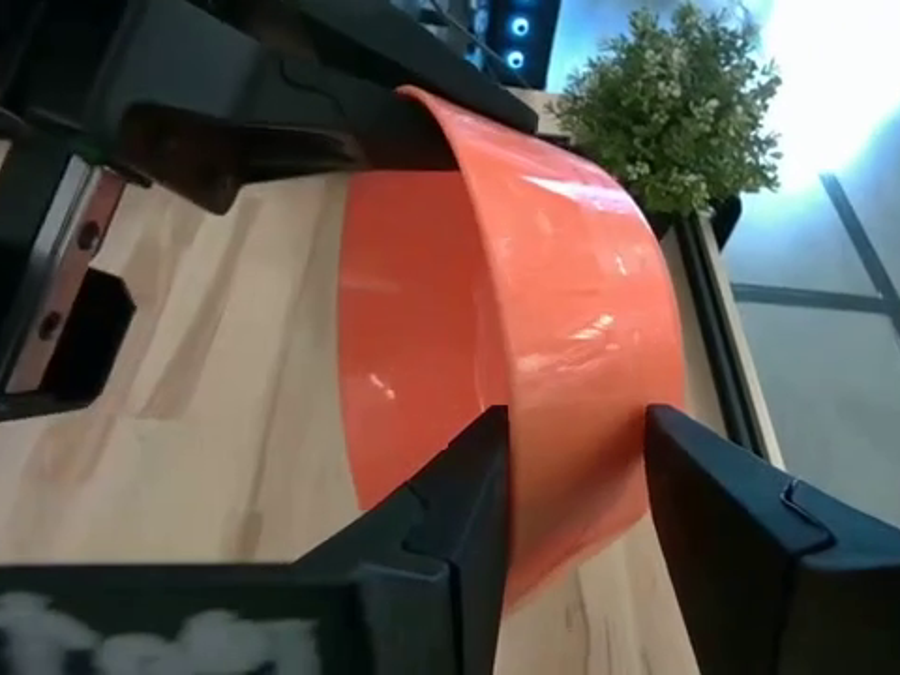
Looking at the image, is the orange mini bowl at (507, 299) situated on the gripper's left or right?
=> Left
